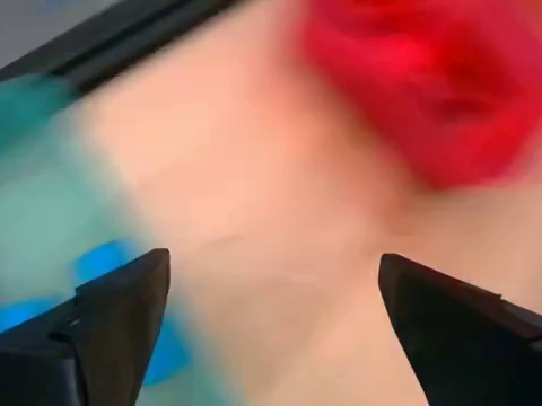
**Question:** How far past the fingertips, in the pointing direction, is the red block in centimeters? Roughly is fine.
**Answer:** 16cm

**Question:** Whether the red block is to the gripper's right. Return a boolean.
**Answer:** true

